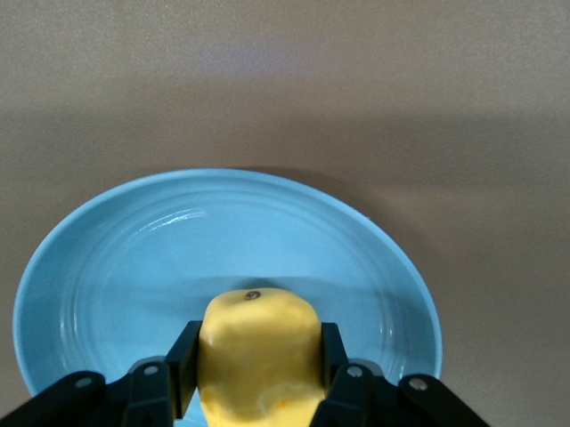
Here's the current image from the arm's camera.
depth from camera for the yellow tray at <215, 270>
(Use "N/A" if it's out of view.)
N/A
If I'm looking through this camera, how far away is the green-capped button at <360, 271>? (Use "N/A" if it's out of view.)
N/A
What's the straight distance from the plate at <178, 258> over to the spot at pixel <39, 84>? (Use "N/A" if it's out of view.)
93 mm.
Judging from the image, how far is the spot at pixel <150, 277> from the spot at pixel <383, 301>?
113 mm.
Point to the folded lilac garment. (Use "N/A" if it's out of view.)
N/A
